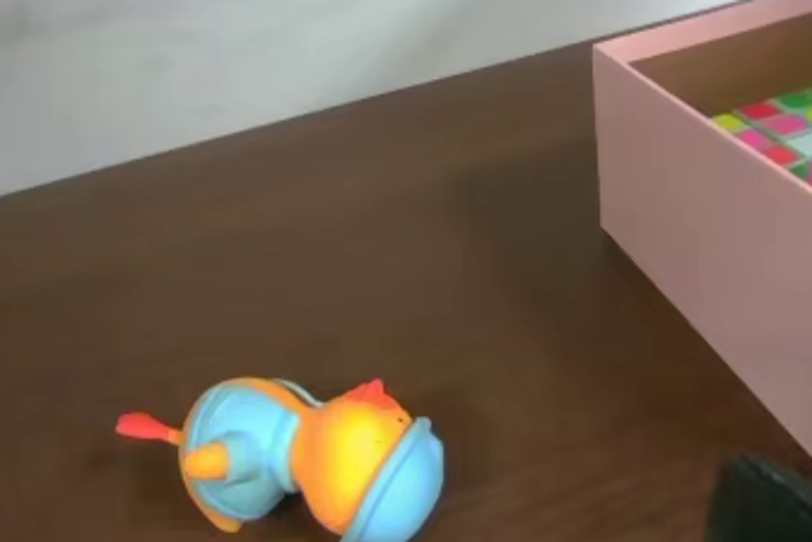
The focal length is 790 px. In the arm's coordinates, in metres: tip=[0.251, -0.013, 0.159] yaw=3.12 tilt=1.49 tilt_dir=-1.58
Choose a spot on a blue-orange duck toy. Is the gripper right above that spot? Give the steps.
Blue-orange duck toy: at (271, 444)
Spot straight below the gripper: below the picture
Gap right in the picture: about -0.053 m
Gap up in the picture: about 0.132 m
Picture right, in the arm's axes = (cos(yaw), sin(yaw)) = (cos(3.12), sin(3.12)) = (-1.000, 0.022)
Picture up, in the arm's axes = (-sin(yaw), cos(yaw)) = (-0.022, -1.000)
Move = gap right * picture right + gap up * picture up = -0.053 * (-1.000, 0.022) + 0.132 * (-0.022, -1.000) = (0.050, -0.133) m
Goal = tip + move = (0.251, -0.013) + (0.050, -0.133) = (0.301, -0.146) m
Distance to move = sqrt(0.050^2 + (-0.133)^2) = 0.142 m
Lined up (within 0.02 m)? 0.142 >= 0.02, so no
